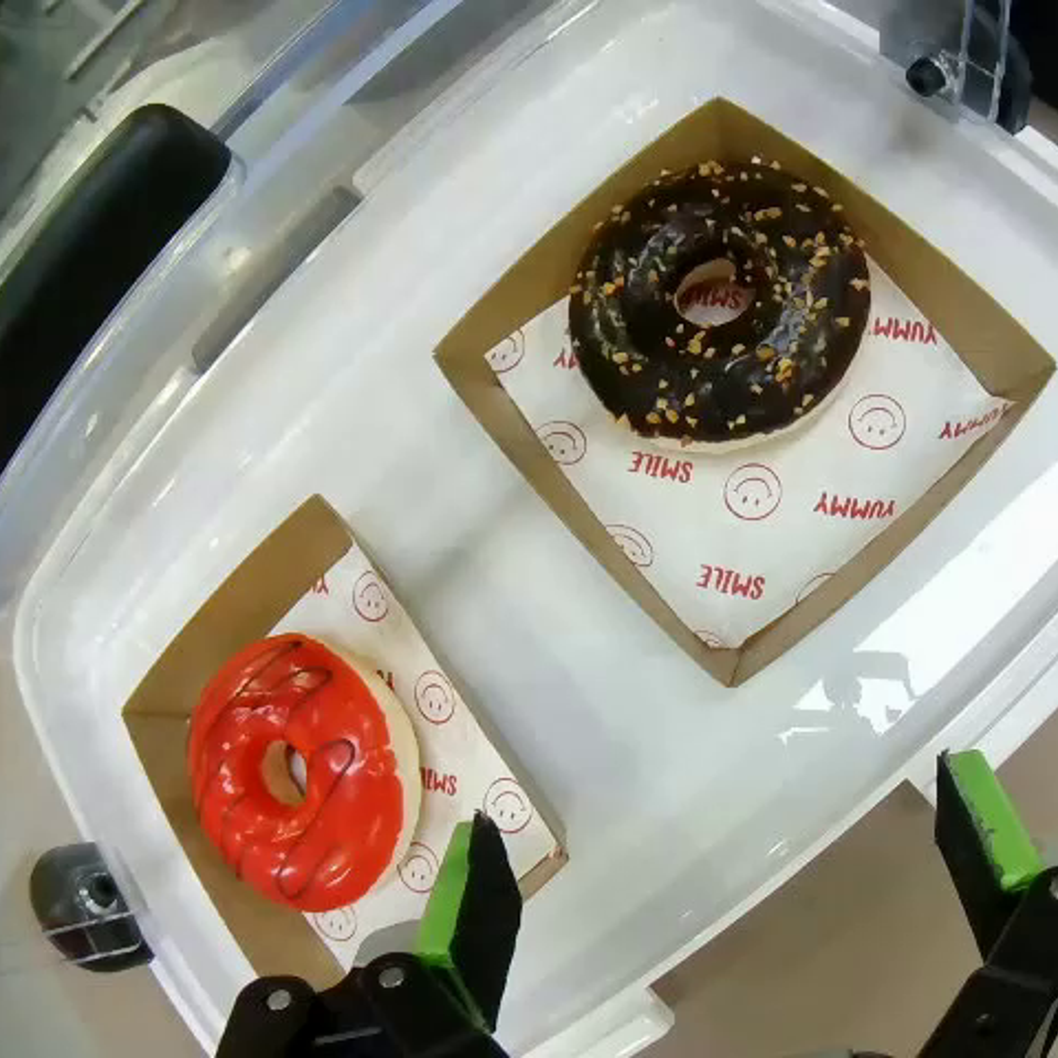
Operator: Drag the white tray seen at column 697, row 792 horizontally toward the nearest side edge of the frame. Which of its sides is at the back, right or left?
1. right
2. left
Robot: 2
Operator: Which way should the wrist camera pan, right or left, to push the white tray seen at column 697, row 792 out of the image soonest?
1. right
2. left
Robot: 2
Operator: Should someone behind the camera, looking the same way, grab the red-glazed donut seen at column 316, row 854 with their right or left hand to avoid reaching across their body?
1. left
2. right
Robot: 1
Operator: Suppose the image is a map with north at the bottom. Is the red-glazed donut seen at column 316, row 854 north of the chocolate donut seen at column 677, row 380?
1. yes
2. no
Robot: 1
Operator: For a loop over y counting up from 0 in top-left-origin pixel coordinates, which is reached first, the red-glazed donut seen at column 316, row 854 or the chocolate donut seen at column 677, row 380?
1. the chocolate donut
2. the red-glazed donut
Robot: 1
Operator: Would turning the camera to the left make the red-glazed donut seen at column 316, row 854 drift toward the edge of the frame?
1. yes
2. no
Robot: 2
